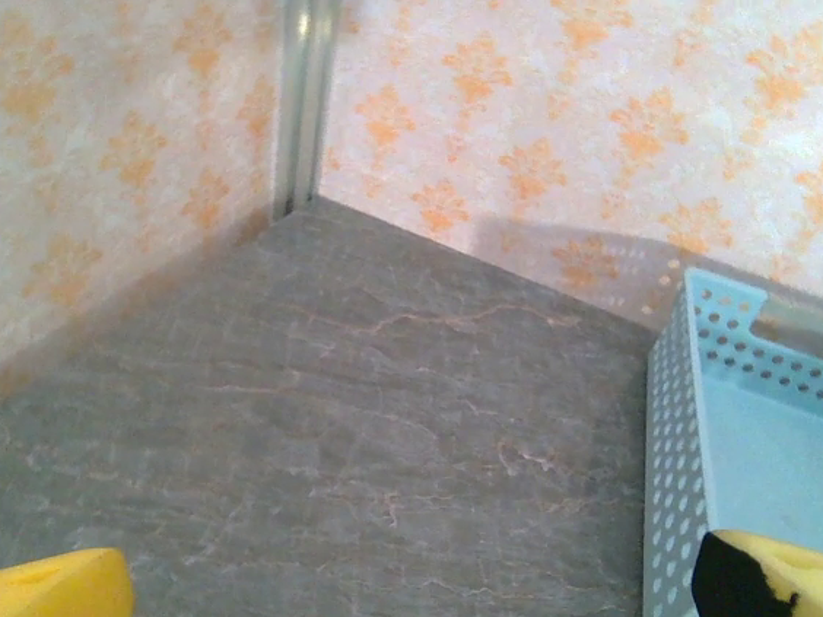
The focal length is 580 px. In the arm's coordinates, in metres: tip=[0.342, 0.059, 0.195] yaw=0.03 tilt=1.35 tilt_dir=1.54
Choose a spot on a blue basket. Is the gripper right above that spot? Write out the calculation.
Blue basket: pixel (762, 428)
Spot straight below the gripper: below the picture
Error right in the picture ~ 0.318 m
Error up in the picture ~ 0.252 m
Picture right, in the arm's axes = (cos(yaw), sin(yaw)) = (cos(0.03), sin(0.03)) = (1.000, 0.030)
Picture up, in the arm's axes = (-sin(yaw), cos(yaw)) = (-0.030, 1.000)
Move = error right * picture right + error up * picture up = 0.318 * (1.000, 0.030) + 0.252 * (-0.030, 1.000) = (0.310, 0.262) m
New position = tip + move = (0.342, 0.059) + (0.310, 0.262) = (0.652, 0.321) m
Distance to move = sqrt(0.310**2 + 0.262**2) = 0.406 m
Lined up (within 0.02 m)? 0.406 >= 0.02, so no
